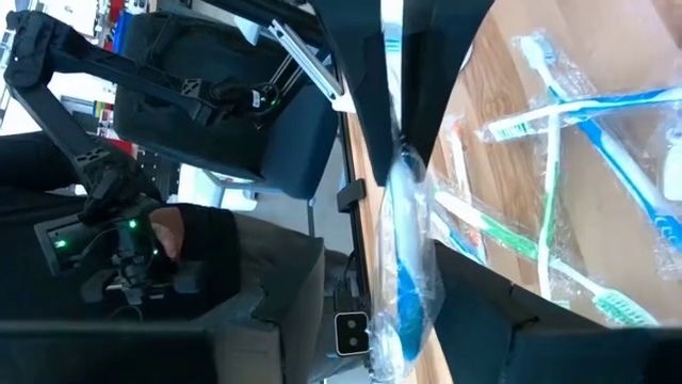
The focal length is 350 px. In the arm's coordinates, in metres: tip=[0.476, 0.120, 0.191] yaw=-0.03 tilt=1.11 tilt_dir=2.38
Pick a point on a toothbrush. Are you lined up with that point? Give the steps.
Toothbrush: pixel (623, 313)
Spot straight below the gripper: (617, 272)
Offset right in the picture ~ 0.000 m
Offset up in the picture ~ -0.024 m
Picture right, in the arm's axes = (cos(yaw), sin(yaw)) = (cos(-0.03), sin(-0.03)) = (1.000, -0.030)
Picture up, in the arm's axes = (-sin(yaw), cos(yaw)) = (0.030, 1.000)
Move = offset right * picture right + offset up * picture up = 0.000 * (1.000, -0.030) + (-0.024) * (0.030, 1.000) = (-0.001, -0.024) m
New position = tip + move = (0.476, 0.120) + (-0.001, -0.024) = (0.475, 0.096) m
Distance to move = sqrt((-0.001)**2 + (-0.024)**2) = 0.024 m
Lined up (within 0.02 m)? 0.024 >= 0.02, so no
